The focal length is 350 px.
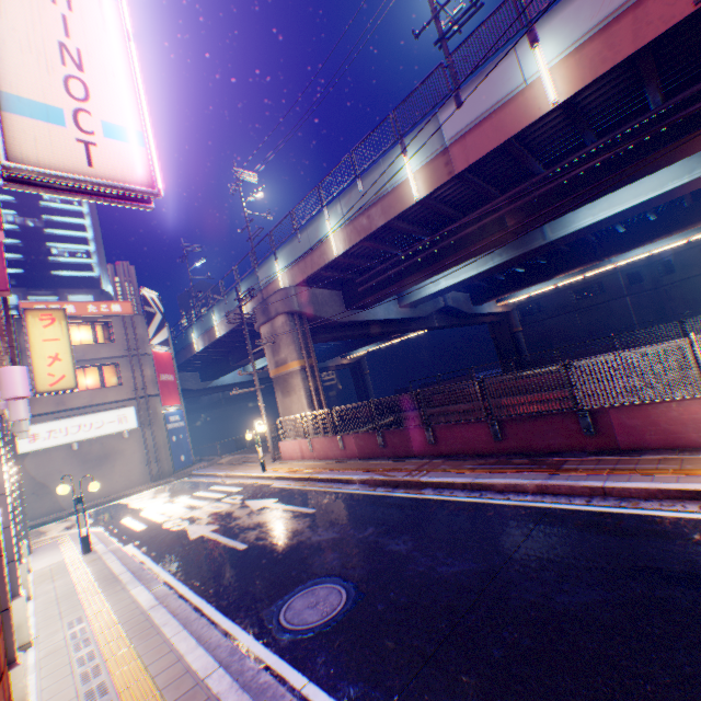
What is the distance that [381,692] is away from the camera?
359cm

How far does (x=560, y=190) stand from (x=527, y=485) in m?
11.4

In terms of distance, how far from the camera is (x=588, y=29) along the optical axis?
30.7 feet

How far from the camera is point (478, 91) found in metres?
11.6

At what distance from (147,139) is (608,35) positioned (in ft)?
38.8

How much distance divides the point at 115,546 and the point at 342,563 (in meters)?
9.05

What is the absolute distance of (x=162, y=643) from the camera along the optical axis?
4996mm

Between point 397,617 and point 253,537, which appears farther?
point 253,537

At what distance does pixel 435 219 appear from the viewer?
639 inches

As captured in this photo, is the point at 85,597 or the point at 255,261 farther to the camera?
the point at 255,261

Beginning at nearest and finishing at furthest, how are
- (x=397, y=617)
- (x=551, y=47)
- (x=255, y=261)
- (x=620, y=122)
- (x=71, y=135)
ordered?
(x=71, y=135) → (x=397, y=617) → (x=551, y=47) → (x=620, y=122) → (x=255, y=261)

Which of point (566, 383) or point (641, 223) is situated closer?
point (566, 383)

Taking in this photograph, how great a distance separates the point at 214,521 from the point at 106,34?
11728 millimetres

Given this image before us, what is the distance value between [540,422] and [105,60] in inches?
424

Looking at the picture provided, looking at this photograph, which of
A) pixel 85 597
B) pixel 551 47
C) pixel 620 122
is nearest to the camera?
pixel 85 597

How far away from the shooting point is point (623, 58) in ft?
29.4

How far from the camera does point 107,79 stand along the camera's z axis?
4.11 metres

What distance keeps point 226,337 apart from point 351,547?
2522 centimetres

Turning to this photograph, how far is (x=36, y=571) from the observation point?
991cm

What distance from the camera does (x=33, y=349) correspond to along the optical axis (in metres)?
13.3

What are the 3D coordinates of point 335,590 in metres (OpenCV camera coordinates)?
(-0.24, 3.86, 5.63)

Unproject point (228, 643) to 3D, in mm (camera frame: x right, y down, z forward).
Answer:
(-1729, 4147, 4961)

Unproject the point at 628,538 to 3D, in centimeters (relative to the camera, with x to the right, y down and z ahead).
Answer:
(406, 275, 513)
